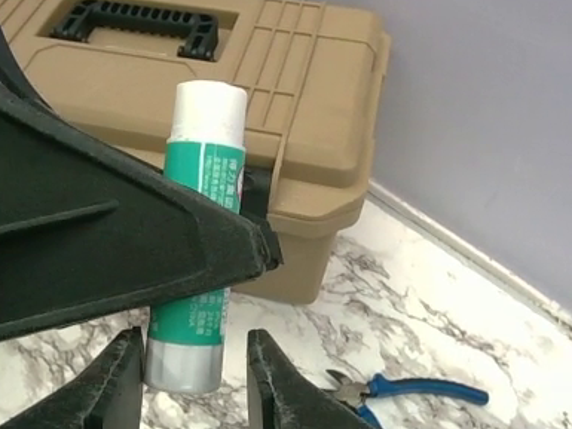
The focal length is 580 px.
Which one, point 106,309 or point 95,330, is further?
point 95,330

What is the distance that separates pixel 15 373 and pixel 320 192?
0.341m

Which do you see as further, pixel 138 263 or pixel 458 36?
pixel 458 36

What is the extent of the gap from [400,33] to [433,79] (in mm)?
55

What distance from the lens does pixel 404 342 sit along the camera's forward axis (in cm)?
58.6

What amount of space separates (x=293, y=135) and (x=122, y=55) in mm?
173

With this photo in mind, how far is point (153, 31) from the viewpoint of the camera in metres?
0.541

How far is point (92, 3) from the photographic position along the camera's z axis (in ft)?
1.812

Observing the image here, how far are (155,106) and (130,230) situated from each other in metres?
0.350

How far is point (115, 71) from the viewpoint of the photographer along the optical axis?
48.6 cm

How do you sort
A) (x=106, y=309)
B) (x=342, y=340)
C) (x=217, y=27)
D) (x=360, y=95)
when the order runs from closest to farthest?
(x=106, y=309) < (x=360, y=95) < (x=217, y=27) < (x=342, y=340)

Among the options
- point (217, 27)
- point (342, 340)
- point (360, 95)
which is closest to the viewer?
point (360, 95)

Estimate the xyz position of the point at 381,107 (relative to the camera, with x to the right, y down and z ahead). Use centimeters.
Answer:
(10.2, -11.5, 66.4)

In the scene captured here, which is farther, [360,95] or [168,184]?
[360,95]

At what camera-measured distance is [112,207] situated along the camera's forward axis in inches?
5.13

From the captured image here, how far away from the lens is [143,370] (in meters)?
0.133

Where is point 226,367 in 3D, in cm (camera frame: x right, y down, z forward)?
(-5.8, 14.8, 55.2)

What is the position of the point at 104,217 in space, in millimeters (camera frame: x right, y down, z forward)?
(-42, 1, 131)

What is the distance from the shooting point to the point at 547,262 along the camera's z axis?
621 millimetres

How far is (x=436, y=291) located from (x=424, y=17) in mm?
272

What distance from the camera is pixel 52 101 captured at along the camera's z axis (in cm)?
45.9

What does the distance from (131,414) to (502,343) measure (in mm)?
544

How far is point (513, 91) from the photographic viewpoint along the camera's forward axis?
554 millimetres
